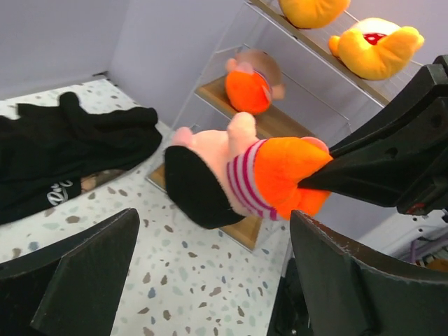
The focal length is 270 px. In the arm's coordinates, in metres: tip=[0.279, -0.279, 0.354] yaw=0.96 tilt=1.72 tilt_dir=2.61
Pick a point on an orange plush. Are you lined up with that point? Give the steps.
Orange plush: at (254, 83)
Spot straight below the gripper: below the picture
Offset right in the picture ≈ 0.079 m
Offset up in the picture ≈ 0.352 m
Picture right, in the arm's axes = (cos(yaw), sin(yaw)) = (cos(0.96), sin(0.96)) = (0.574, 0.819)
Picture up, in the arm's axes = (-sin(yaw), cos(yaw)) = (-0.819, 0.574)
Move = offset right × picture right + offset up × picture up = 0.079 × (0.574, 0.819) + 0.352 × (-0.819, 0.574) = (-0.243, 0.267) m
Goal = tip + move = (0.279, -0.279) + (-0.243, 0.267) = (0.036, -0.012) m
Length of the move = √((-0.243)² + 0.267²) = 0.361 m
Lined up (within 0.02 m)? 0.361 ≥ 0.02, so no
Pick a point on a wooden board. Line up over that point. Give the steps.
Wooden board: at (274, 122)
Spot straight below the gripper: below the picture
Offset right in the picture ≈ 0.175 m
Offset up in the picture ≈ 0.402 m
Picture right, in the arm's axes = (cos(yaw), sin(yaw)) = (cos(0.96), sin(0.96)) = (0.574, 0.819)
Picture up, in the arm's axes = (-sin(yaw), cos(yaw)) = (-0.819, 0.574)
Move = offset right × picture right + offset up × picture up = 0.175 × (0.574, 0.819) + 0.402 × (-0.819, 0.574) = (-0.229, 0.374) m
Goal = tip + move = (0.279, -0.279) + (-0.229, 0.374) = (0.050, 0.095) m
Length of the move = √((-0.229)² + 0.374²) = 0.439 m
Already lined up (within 0.02 m)? 0.439 ≥ 0.02, so no
